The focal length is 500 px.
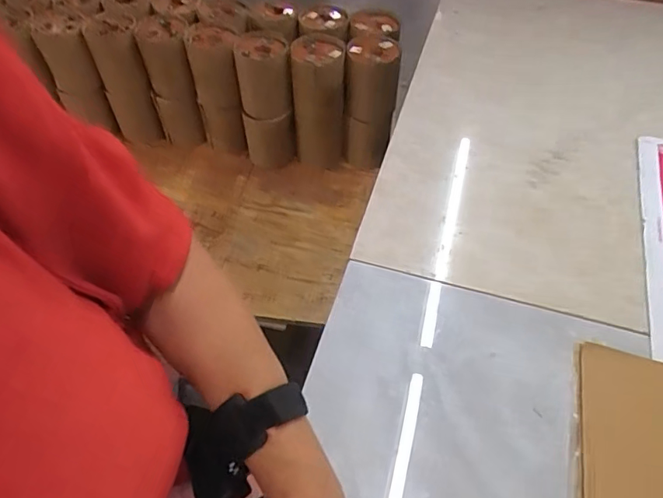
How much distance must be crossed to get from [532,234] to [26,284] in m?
0.44

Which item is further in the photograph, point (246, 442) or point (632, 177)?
point (632, 177)

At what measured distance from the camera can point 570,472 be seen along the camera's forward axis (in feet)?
1.19

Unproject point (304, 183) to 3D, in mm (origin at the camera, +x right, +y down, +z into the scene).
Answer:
(-49, -119, 910)

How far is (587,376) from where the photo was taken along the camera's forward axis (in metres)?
0.40

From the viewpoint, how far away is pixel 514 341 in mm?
425

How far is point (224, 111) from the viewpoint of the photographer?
0.88 metres

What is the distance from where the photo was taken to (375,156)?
894 mm

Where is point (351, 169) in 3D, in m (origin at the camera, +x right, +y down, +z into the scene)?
(0.037, -0.147, 0.927)

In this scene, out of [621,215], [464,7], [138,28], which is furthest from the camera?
[138,28]

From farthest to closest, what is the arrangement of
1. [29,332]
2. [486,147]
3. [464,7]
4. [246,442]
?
[464,7] → [486,147] → [246,442] → [29,332]

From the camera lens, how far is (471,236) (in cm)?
49.3

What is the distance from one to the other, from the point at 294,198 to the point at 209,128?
0.692 feet

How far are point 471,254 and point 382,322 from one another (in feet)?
0.38

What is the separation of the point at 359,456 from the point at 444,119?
0.41 m

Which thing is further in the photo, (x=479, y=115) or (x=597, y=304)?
(x=479, y=115)

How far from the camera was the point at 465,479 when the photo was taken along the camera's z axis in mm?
360

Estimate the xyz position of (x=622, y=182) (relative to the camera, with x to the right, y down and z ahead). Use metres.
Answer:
(0.314, -0.072, 0.541)

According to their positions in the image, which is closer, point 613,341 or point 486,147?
point 613,341

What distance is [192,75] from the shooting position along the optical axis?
849 mm

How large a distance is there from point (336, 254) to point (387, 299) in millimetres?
359

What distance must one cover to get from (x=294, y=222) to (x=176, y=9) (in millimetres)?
422

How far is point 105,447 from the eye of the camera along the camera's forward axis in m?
0.24
